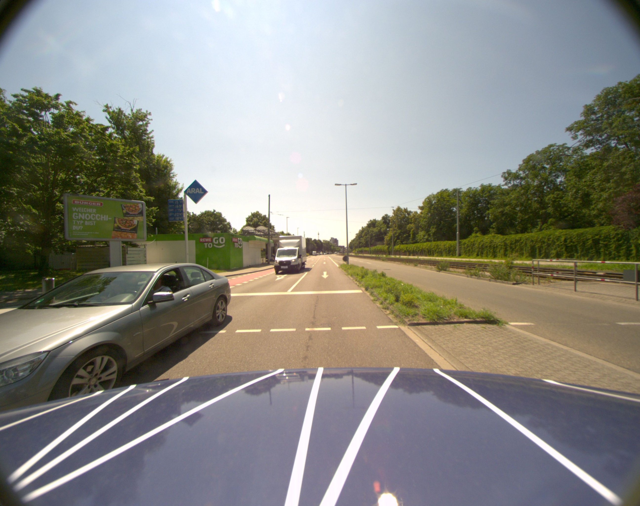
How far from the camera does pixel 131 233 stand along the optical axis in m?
15.7

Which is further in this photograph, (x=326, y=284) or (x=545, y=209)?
(x=545, y=209)

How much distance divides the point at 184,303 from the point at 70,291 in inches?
61.0

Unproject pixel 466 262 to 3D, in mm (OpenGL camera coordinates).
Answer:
(16681, -802, -25877)

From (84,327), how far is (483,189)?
51.9 meters

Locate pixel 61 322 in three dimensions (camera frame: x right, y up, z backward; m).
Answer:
(-3.11, -0.80, -2.68)

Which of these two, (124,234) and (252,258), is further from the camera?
(252,258)

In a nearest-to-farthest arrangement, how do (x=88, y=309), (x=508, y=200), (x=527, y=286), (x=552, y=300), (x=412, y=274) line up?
1. (x=88, y=309)
2. (x=552, y=300)
3. (x=527, y=286)
4. (x=412, y=274)
5. (x=508, y=200)

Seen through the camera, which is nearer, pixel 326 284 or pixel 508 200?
pixel 326 284

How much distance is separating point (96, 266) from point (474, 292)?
1077 inches

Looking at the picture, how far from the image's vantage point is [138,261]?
2062 cm

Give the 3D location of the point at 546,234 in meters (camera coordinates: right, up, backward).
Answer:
(22.01, 2.10, -22.01)

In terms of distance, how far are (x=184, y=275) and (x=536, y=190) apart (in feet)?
132

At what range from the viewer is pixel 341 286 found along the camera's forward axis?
35.5 feet

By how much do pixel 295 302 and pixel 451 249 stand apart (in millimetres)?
37690

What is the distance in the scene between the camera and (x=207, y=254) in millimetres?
22995

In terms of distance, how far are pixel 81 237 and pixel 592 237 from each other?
3706 cm

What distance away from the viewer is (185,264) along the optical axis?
23.0 m

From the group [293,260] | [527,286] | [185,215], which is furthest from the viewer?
[185,215]

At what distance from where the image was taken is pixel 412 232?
58.6 meters

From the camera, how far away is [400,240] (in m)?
66.6

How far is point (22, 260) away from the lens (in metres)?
21.8

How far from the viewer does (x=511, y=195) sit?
3155 centimetres
